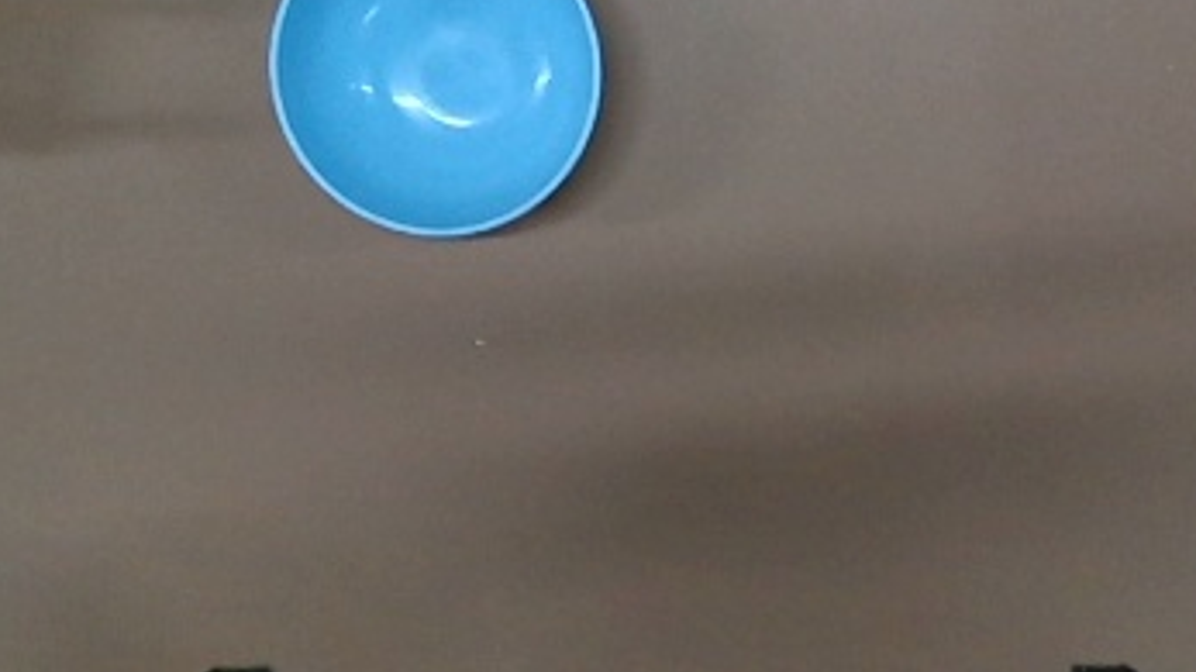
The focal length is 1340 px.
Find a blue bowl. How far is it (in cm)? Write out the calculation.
Position in the image: (432, 46)
Edges: (274, 96), (597, 42)
Apparent size = √((597 − 274)² + (96 − 42)²) = 327 px
Actual size ≈ 13.7 cm
Distance = focal length × actual size ÷ apparent size = 1340 × 13.7 ÷ 327 = 56.1 cm
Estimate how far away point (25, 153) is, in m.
0.593
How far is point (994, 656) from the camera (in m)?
0.612
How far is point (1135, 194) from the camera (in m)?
0.585
